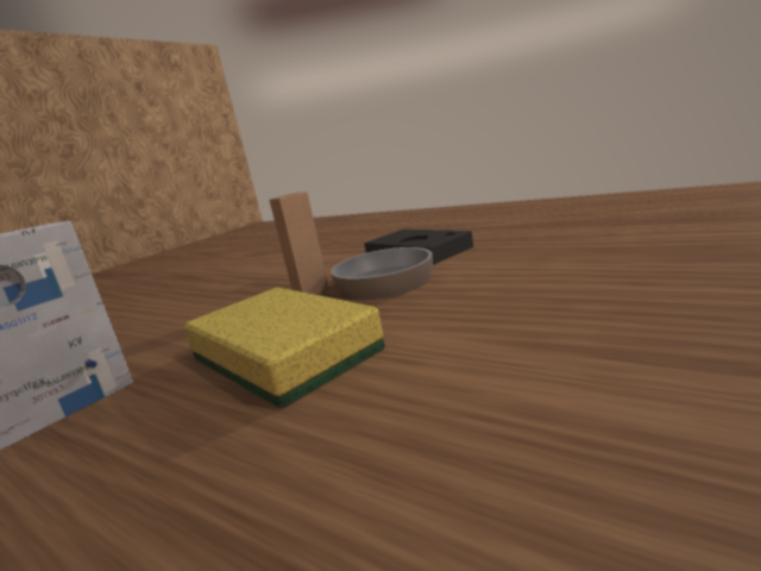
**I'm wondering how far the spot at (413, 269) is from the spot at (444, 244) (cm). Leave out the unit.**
8

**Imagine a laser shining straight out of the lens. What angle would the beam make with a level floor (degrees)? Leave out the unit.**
17

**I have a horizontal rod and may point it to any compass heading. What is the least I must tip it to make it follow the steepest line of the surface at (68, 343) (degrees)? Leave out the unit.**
90

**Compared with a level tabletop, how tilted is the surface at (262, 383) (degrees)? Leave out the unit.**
87

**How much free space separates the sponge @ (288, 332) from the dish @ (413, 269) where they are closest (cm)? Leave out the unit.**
4

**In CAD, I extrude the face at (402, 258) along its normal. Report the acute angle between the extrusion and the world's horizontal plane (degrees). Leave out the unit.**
12

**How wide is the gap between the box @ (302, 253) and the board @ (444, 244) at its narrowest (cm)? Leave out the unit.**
9

